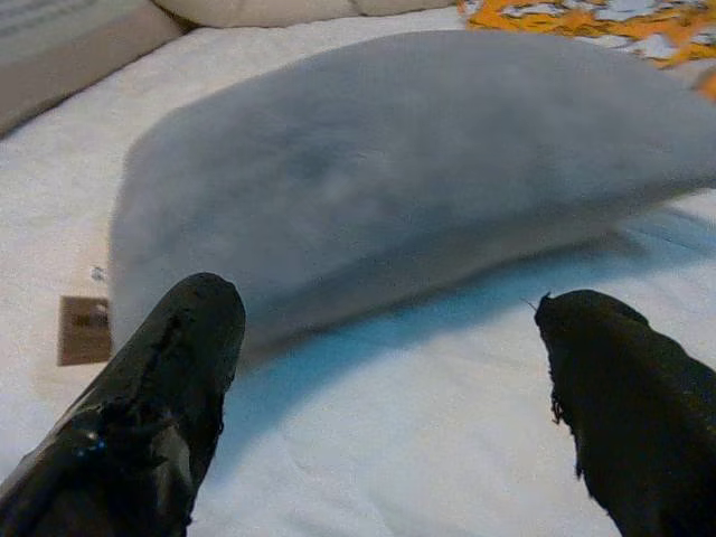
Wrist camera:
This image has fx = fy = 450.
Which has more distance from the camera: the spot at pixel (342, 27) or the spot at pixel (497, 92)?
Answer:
spot at pixel (342, 27)
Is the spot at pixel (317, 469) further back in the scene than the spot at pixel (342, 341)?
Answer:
No
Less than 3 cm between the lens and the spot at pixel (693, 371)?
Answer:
No
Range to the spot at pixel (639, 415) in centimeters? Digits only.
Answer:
6.9
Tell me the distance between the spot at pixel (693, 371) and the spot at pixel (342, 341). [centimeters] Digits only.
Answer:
26.1
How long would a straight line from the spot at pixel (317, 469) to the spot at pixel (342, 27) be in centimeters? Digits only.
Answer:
98.2
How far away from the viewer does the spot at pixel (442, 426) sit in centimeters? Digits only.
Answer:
26.7
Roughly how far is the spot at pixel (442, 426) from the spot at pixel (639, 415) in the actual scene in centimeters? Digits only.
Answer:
21.1
